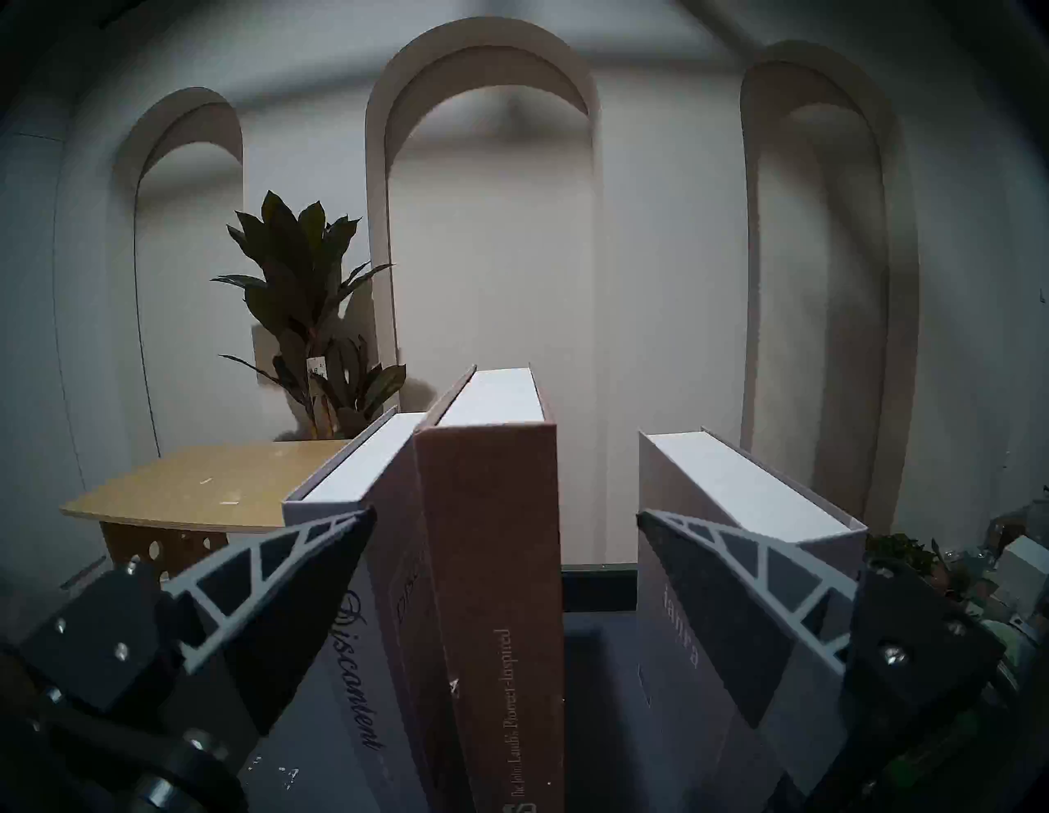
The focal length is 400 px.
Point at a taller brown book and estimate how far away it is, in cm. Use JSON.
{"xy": [486, 441], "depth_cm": 11.2}
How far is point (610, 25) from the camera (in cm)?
114.8
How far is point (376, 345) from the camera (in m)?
1.382
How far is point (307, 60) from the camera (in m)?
1.192
